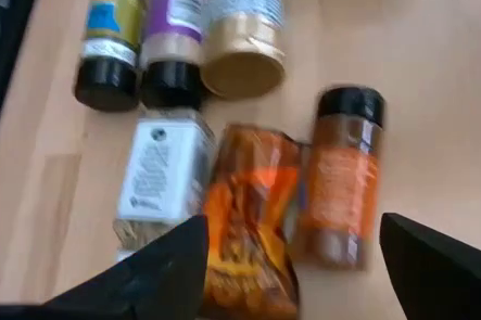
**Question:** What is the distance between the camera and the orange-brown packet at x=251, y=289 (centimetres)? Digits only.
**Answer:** 20.5

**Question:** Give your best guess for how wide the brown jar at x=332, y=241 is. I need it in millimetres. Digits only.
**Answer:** 41

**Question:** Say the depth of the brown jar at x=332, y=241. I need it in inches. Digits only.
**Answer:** 7.4

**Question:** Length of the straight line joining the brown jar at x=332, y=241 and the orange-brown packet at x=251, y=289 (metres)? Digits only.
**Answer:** 0.057

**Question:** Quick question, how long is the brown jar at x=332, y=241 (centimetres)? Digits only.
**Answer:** 10.6

